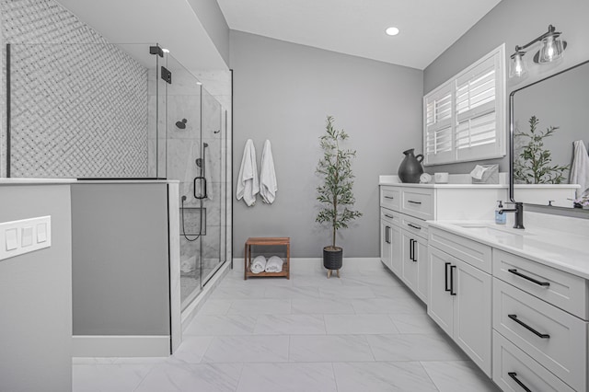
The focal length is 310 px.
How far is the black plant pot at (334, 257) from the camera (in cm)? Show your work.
Opposite edges: (332, 246), (332, 270)
Physical size ≈ 27.2 cm
Size in pixels = 270 − 246 = 24 px
Depth = focal length × physical size ÷ size in pixels = 310 × 27.2 ÷ 24 = 351.3 cm
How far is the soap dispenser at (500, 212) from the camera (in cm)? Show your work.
Opposite edges: (500, 200), (500, 224)
Physical size ≈ 17.6 cm
Size in pixels = 224 − 200 = 24 px
Depth = focal length × physical size ÷ size in pixels = 310 × 17.6 ÷ 24 = 227.3 cm
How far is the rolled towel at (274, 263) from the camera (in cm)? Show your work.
Opposite edges: (266, 264), (283, 264)
Physical size ≈ 20.3 cm
Size in pixels = 283 − 266 = 17 px
Depth = focal length × physical size ÷ size in pixels = 310 × 20.3 ÷ 17 = 370.2 cm
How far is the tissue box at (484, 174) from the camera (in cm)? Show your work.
Opposite edges: (470, 173), (498, 173)
Physical size ≈ 23.8 cm
Size in pixels = 498 − 470 = 28 px
Depth = focal length × physical size ÷ size in pixels = 310 × 23.8 ÷ 28 = 263.5 cm
